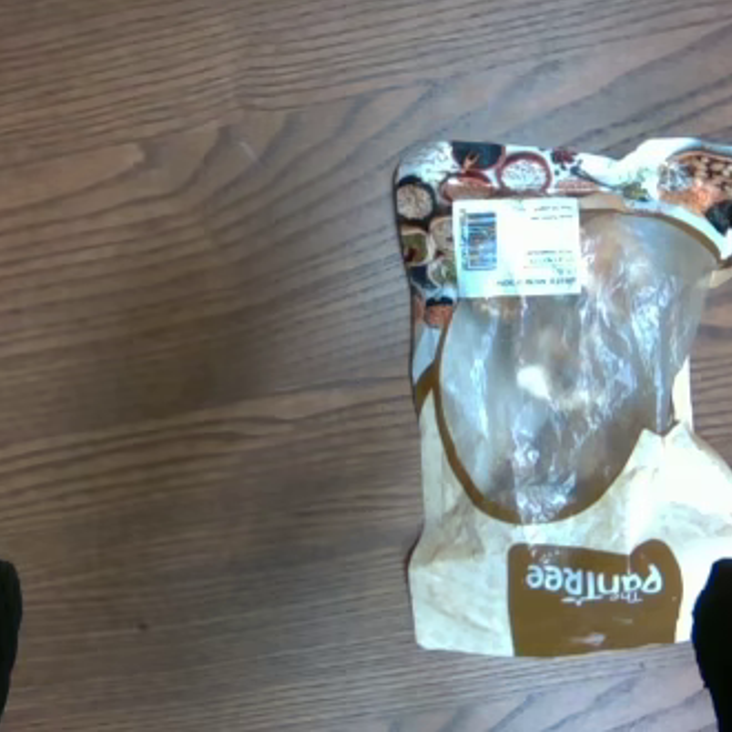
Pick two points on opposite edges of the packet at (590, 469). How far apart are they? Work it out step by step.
Physical span ≈ 20.6 cm
Opposite edges: (587, 154), (592, 651)
Span in pixels = √((592 − 587)² + (651 − 154)²) = 497 px
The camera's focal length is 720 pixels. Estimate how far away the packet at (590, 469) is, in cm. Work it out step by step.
Depth = focal length × physical span / span in pixels = 720 × 20.6 / 497 = 29.8 cm
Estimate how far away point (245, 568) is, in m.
0.332
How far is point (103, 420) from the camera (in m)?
0.328
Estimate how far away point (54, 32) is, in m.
0.314
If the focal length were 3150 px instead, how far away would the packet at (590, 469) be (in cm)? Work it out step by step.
Depth = focal length × physical span / span in pixels = 3150 × 20.6 / 497 = 130.6 cm
